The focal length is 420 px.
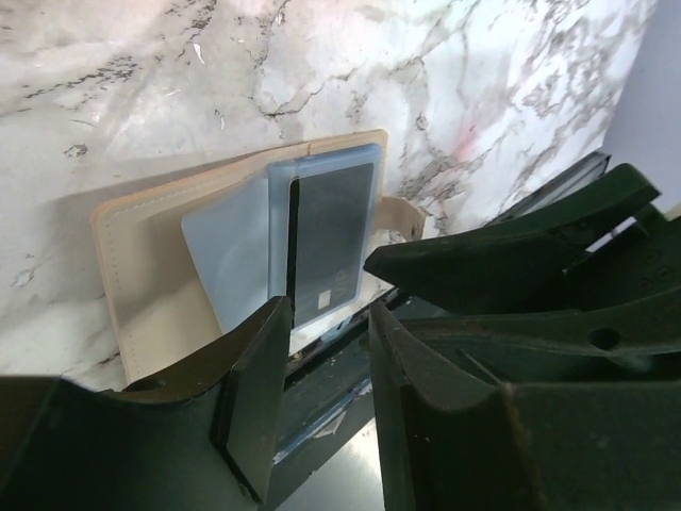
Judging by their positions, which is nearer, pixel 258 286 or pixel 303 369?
pixel 258 286

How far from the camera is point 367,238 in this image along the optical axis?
0.239 meters

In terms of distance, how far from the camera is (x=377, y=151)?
0.218m

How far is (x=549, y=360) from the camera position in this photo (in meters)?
0.147

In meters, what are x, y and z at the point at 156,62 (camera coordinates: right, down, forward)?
(-0.060, -0.063, 0.132)

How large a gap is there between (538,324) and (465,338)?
0.084 ft

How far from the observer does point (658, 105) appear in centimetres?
56.8

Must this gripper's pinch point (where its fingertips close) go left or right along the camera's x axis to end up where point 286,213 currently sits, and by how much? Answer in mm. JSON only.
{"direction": "left", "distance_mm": 19}

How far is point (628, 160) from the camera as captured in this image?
62.6cm

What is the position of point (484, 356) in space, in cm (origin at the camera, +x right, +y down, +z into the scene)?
(5.1, 3.4, 15.0)

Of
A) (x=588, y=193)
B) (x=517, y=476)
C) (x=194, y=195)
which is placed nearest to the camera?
(x=517, y=476)

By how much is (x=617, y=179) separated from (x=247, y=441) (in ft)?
0.580

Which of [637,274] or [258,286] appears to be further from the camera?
[258,286]

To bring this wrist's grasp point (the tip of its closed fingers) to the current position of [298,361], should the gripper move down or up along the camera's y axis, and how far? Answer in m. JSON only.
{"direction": "down", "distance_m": 0.050}

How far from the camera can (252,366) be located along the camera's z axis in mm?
96

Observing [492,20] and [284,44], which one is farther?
[492,20]

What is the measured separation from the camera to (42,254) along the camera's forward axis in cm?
13.1

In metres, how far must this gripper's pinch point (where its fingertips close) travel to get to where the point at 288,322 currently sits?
0.016

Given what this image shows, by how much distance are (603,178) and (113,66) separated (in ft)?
0.631

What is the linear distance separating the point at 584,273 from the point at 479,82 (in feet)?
0.527

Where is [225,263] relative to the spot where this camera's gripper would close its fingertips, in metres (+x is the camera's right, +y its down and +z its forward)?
(-0.045, -0.018, 0.032)

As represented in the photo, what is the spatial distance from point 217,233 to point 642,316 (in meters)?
0.156

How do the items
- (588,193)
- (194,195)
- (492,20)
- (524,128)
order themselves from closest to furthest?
(194,195) → (588,193) → (492,20) → (524,128)

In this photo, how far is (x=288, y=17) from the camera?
0.159 meters

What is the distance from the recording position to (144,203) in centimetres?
14.6

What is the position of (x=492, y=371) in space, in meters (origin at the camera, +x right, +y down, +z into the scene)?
(0.055, 0.041, 0.153)

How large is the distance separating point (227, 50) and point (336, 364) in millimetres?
224
